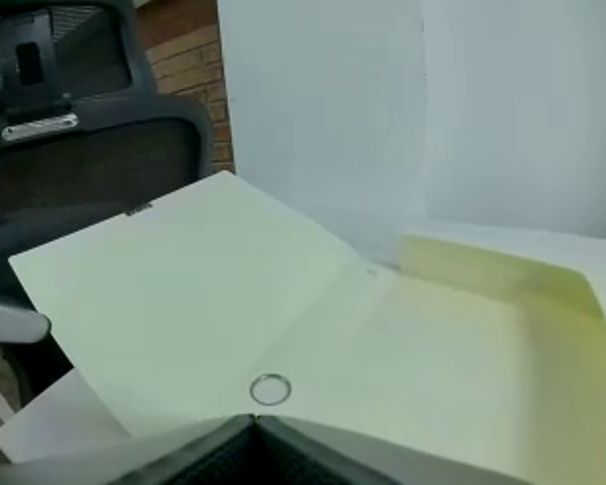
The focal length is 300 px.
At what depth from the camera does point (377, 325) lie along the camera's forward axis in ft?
0.866

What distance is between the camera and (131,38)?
1.127ft

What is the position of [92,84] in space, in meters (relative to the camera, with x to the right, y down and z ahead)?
(-0.273, -0.219, 0.318)

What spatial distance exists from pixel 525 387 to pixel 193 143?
1.688 feet

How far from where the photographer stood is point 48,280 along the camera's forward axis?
0.703 ft

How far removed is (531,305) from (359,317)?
0.167 meters

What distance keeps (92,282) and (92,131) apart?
0.708ft

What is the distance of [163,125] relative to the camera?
403 millimetres

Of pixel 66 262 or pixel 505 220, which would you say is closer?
pixel 66 262

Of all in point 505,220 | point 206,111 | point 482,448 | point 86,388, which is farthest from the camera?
point 505,220

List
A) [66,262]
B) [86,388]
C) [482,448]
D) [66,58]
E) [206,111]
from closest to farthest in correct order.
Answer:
[482,448]
[86,388]
[66,262]
[66,58]
[206,111]

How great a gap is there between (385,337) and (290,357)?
0.276 ft

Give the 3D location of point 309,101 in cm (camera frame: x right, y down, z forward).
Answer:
(1.8, -27.7, 56.7)

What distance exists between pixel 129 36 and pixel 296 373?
47.8 cm

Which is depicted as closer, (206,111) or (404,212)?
(206,111)

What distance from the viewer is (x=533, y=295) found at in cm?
24.7

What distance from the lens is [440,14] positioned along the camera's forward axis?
0.448m

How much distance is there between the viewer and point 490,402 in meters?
0.179

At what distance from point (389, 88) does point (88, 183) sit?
20.69 inches

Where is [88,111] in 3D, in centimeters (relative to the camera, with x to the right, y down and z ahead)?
(-26.3, -17.0, 30.4)

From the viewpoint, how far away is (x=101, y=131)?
334mm

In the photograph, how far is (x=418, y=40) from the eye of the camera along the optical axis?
0.470 metres

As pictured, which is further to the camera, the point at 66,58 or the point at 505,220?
the point at 505,220
